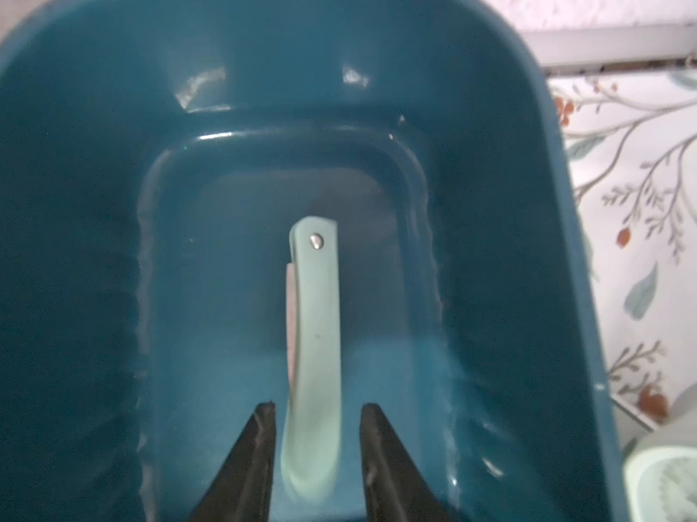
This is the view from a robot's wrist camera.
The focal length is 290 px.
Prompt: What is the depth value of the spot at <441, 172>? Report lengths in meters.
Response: 0.136m

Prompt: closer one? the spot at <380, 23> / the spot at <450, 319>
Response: the spot at <380, 23>

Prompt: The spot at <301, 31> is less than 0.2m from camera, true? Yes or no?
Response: yes

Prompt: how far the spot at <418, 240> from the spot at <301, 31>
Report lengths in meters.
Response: 0.094m

